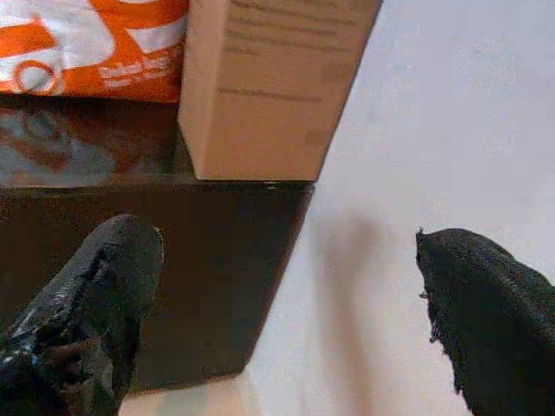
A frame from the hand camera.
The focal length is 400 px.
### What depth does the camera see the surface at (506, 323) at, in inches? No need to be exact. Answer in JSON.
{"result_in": 3}

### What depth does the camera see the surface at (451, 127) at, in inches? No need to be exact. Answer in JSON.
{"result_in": 15}

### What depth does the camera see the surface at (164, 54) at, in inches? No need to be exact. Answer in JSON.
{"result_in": 24}

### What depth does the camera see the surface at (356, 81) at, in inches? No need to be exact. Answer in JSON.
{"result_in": 20}

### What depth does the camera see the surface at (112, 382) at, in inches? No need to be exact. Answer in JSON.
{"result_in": 3}

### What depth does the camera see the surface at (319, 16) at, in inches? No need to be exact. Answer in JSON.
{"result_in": 17}

